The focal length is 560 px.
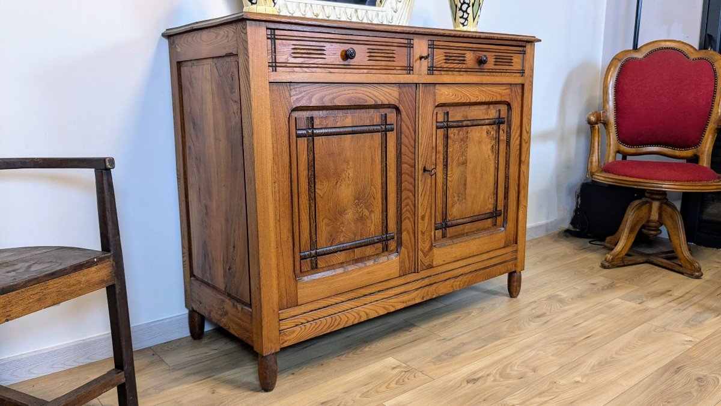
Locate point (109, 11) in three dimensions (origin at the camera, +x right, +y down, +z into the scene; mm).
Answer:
(-743, -566, 1656)

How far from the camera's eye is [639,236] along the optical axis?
3.08m

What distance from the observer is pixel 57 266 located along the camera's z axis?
1.22 metres

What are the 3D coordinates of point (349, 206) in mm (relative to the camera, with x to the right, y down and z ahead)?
(-31, 11, 1677)

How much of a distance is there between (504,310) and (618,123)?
1325mm

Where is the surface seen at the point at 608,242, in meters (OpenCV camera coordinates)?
(1.31, 0.21, 2.96)

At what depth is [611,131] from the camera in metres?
2.86

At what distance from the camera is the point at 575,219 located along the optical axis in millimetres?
3199

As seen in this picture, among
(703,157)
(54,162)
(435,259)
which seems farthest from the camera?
(703,157)

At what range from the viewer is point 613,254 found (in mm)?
2662

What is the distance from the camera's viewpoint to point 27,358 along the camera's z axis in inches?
64.1

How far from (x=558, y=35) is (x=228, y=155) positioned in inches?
88.3

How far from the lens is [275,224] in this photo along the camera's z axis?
1.51 meters

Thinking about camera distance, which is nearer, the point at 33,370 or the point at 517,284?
the point at 33,370

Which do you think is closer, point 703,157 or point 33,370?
point 33,370

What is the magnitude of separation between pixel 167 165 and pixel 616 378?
1.53 metres

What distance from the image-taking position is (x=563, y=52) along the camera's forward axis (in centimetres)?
313

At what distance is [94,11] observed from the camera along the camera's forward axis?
1632 millimetres

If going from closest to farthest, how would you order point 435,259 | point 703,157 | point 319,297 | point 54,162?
point 54,162
point 319,297
point 435,259
point 703,157

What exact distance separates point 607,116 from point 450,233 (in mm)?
1365

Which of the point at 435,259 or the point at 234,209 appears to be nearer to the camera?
the point at 234,209

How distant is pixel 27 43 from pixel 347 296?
1.15m

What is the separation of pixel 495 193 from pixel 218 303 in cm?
108
